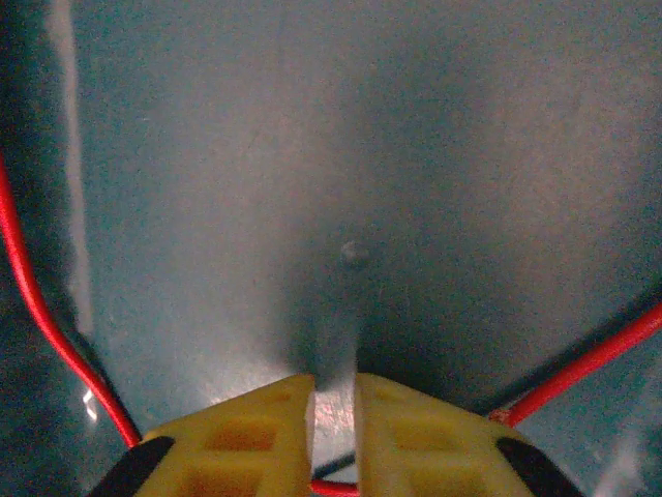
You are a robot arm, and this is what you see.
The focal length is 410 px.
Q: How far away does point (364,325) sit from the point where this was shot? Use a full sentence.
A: From where the picture was taken, point (364,325) is about 0.088 m away.
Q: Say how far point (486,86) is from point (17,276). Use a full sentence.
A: Going straight from point (486,86) to point (17,276) covers 0.102 m.
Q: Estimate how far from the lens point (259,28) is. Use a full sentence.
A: The z-distance from the camera to point (259,28) is 0.073 m.
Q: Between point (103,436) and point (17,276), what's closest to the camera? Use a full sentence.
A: Comparing point (103,436) and point (17,276), the smaller distance from the camera belongs to point (17,276).
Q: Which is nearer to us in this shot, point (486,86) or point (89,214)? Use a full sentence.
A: In this photo, of point (486,86) and point (89,214), the one closer to the camera is point (486,86).
